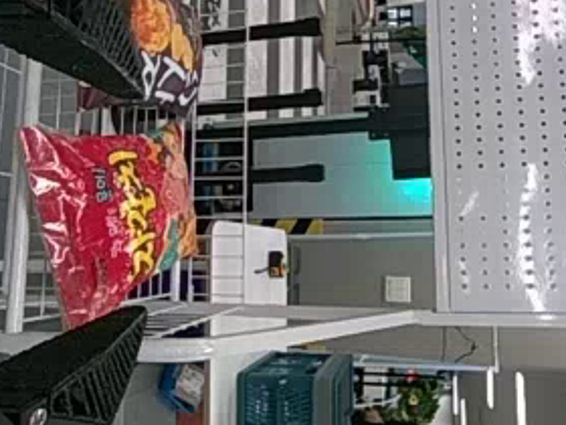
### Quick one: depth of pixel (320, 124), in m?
1.522 m

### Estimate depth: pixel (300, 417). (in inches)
41.9 in

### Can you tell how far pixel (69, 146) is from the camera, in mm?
382 mm

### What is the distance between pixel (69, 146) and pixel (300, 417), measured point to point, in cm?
90.3 cm

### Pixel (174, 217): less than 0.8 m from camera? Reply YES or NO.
YES

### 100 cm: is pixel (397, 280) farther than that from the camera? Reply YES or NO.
YES

